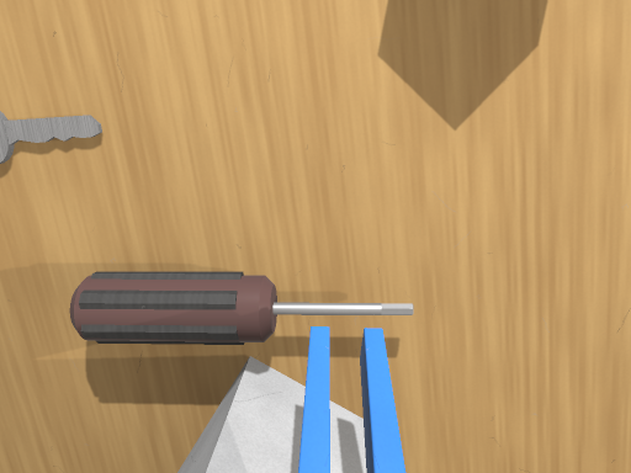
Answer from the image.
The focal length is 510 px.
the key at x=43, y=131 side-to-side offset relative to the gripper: left: 96 millimetres
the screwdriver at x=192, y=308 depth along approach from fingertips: 14 millimetres
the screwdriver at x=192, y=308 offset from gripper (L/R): left: 46 millimetres
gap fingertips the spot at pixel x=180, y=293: 53 millimetres
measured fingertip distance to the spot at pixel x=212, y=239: 59 millimetres
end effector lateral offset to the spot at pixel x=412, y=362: right: 25 millimetres
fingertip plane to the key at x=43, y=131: 55 millimetres
